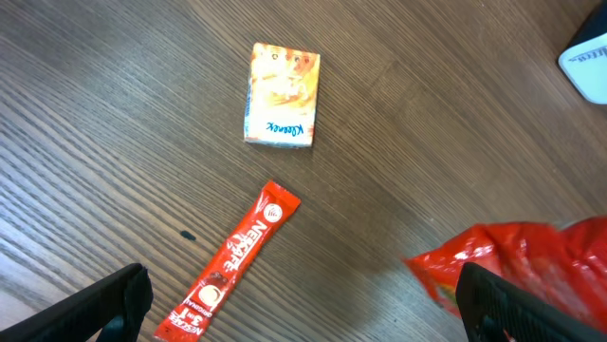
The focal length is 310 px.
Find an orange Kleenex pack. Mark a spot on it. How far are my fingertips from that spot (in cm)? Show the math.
Where the fingertips would meet: pixel (301, 280), depth ≈ 9.5 cm
Orange Kleenex pack: pixel (285, 67), depth ≈ 23.7 cm
Ahead = object depth − fingertip depth = 23.7 − 9.5 = 14.2 cm
Right of the fingertips ≈ -1.3 cm
Down from the fingertips ≈ -11.4 cm
Straight-line distance = √(ahead² + right² + down²) = √(14.2² + (-1.3)² + (-11.4)²) = 18.3 cm
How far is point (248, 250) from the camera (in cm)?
25.4
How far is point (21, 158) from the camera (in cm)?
21.8
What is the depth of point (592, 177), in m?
0.369
